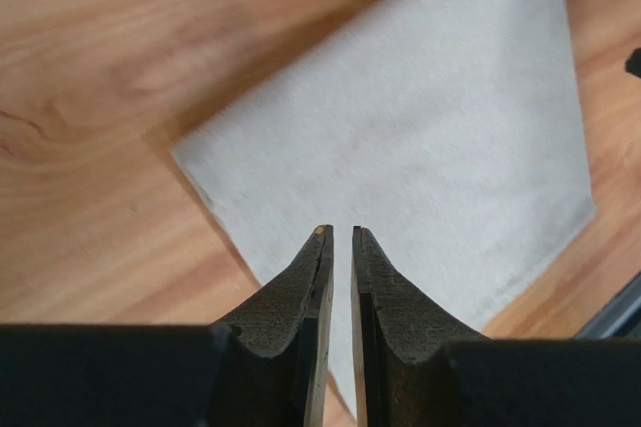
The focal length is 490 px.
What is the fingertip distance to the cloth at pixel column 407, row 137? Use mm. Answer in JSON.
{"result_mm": 140}
